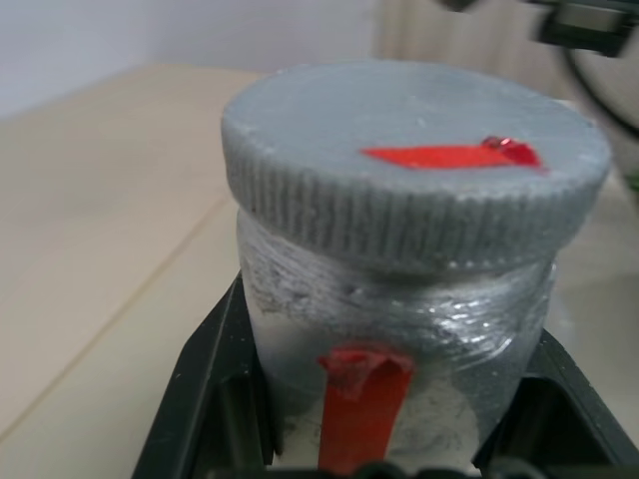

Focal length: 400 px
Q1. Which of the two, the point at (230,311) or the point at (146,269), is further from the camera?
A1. The point at (146,269).

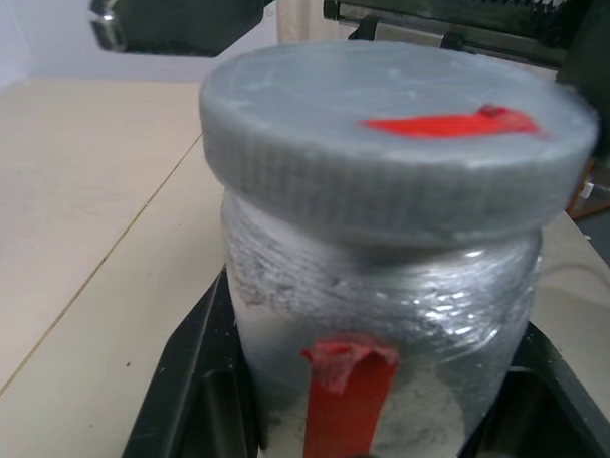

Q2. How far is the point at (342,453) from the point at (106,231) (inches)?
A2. About 12.7 in.

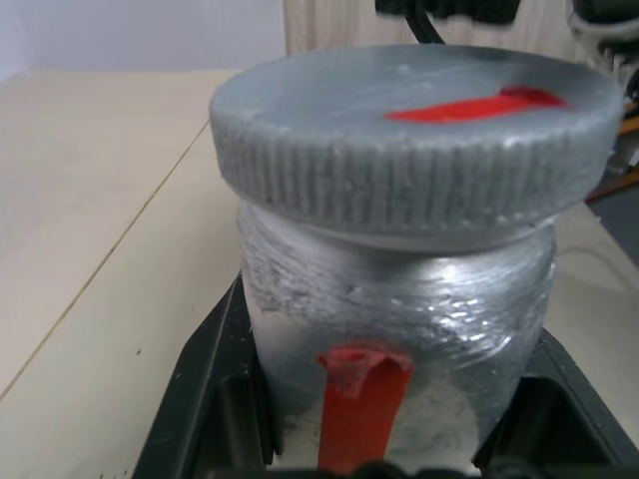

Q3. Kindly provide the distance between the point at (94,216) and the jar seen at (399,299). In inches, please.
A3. About 13.7 in.

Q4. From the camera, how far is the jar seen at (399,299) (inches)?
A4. About 2.1 in.

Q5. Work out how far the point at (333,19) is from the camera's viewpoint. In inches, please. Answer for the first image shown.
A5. About 31.7 in.

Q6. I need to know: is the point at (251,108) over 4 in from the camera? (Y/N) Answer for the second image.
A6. N.

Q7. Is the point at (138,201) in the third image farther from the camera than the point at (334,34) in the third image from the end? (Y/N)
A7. N.

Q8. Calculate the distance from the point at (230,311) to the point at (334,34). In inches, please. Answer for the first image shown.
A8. About 34.2 in.

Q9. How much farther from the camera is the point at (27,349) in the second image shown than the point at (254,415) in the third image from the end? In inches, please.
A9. 6.8 in.

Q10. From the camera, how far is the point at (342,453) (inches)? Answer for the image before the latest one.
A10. About 2.3 in.

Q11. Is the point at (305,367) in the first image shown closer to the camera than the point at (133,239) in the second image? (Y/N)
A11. Y.

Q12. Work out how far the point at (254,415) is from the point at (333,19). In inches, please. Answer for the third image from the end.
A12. About 35.0 in.

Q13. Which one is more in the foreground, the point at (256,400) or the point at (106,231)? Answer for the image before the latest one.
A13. The point at (256,400).

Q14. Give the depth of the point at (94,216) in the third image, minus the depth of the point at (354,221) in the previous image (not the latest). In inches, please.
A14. 11.1 in.

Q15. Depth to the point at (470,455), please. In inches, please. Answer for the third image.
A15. About 2.5 in.

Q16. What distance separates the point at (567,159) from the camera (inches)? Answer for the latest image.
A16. About 1.9 in.

